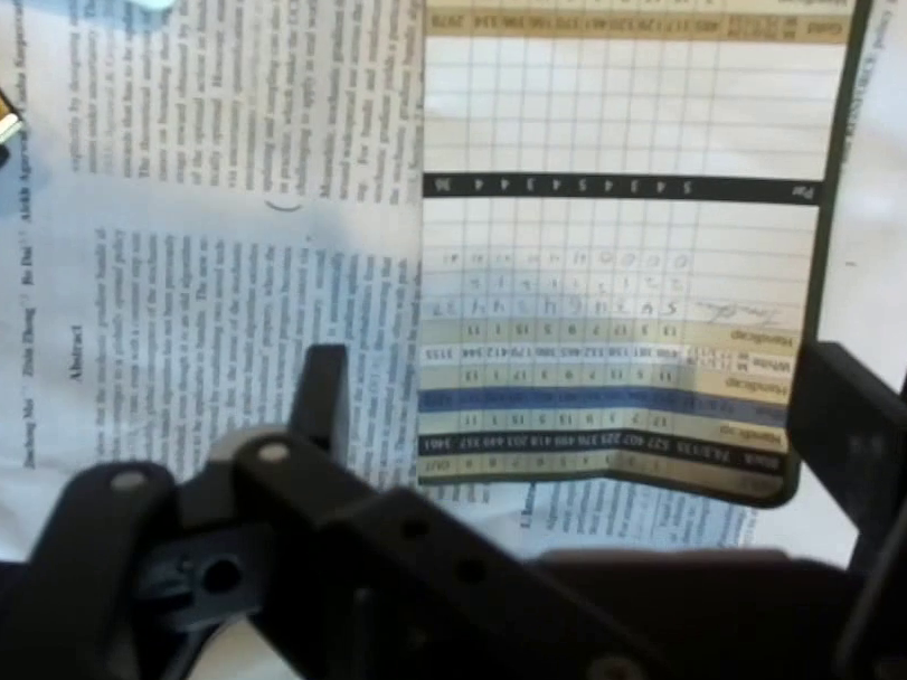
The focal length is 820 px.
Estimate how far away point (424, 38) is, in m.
0.197
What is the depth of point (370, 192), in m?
0.207
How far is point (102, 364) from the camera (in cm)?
21.8
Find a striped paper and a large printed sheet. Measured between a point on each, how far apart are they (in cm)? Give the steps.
Striped paper: at (617, 102), depth ~ 20.2 cm
Large printed sheet: at (237, 260), depth ~ 21.1 cm
Gap across the image ~ 10.3 cm
Depth gap = 21.1 - 20.2 = 0.9 cm
Total distance = sqrt(gap across the image**2 + depth gap**2) = sqrt(10.3**2 + 0.9**2) = 10.3 cm
